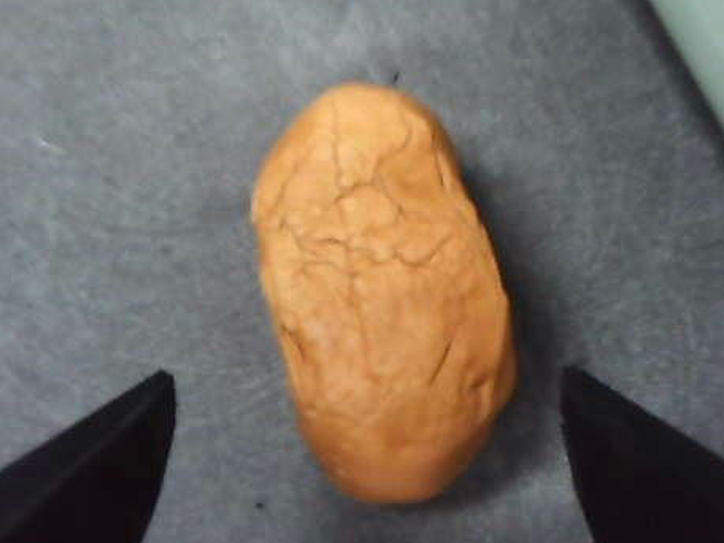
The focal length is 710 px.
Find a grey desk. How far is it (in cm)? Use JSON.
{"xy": [84, 83], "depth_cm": 21.0}
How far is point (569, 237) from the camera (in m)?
0.19
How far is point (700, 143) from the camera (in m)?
0.20
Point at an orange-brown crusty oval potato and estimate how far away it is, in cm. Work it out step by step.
Position in the image: (381, 288)
Edge pixels: (330, 87), (438, 493)
Size in the image = sqrt((438 - 330)^2 + (493 - 87)^2) = 420 px
Actual size: about 8.8 cm
Distance from the camera = focal length * actual size / size in the image = 710 * 8.8 / 420 = 14.9 cm
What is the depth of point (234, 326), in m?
0.18
